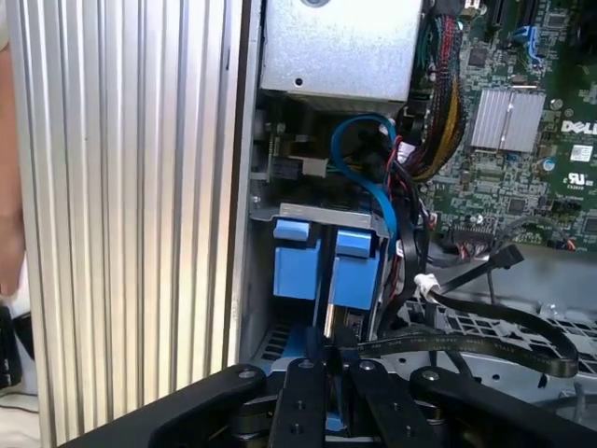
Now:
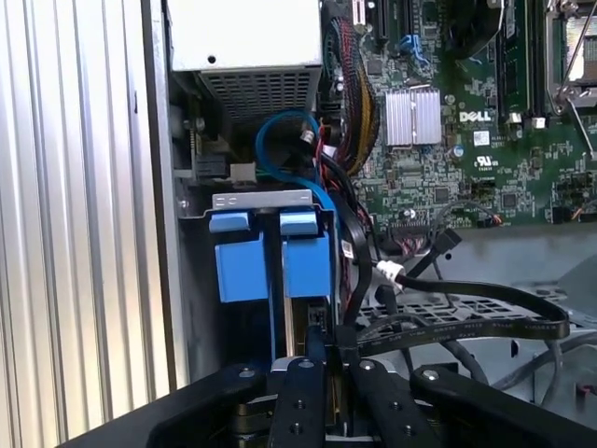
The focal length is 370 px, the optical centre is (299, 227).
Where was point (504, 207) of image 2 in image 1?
[584, 231]
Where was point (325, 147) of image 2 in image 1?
[401, 149]
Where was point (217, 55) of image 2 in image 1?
[305, 78]
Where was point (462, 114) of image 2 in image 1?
[566, 123]
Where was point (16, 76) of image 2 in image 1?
[126, 21]
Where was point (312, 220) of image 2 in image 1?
[366, 245]
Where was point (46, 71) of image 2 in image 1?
[151, 19]
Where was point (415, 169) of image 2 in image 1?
[495, 175]
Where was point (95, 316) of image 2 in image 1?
[171, 250]
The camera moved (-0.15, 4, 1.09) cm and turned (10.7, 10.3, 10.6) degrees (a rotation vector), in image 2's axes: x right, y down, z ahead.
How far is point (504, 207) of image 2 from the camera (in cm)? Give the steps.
In image 1: (584, 231)
Lens distortion: small
Corrected for the turn = (584, 231) rotated by (-10.7, -10.3, -10.6) degrees = (494, 255)
Disparity in y = 255 - 207 = 48 px
Pixels from centre = 255 - 227 = 28 px
Depth = (focal length * move down - pixels from centre * move ahead) / disparity = (370 * 4 - 28 * 1.09) / 48 = (1480 - 30.52) / 48 = 1449.48 / 48 = 30.2 cm
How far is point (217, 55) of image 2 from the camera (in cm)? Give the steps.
In image 1: (305, 78)
Lens distortion: small
Corrected for the turn = (305, 78) rotated by (-10.7, -10.3, -10.6) degrees = (219, 159)
Disparity in y = 159 - 55 = 104 px
Pixels from centre = 159 - 227 = -68 px
Depth = (focal length * move down - pixels from centre * move ahead) / disparity = (370 * 4 - (-68) * 1.09) / 104 = (1480 - (-74.12)) / 104 = 1554.12 / 104 = 14.9 cm
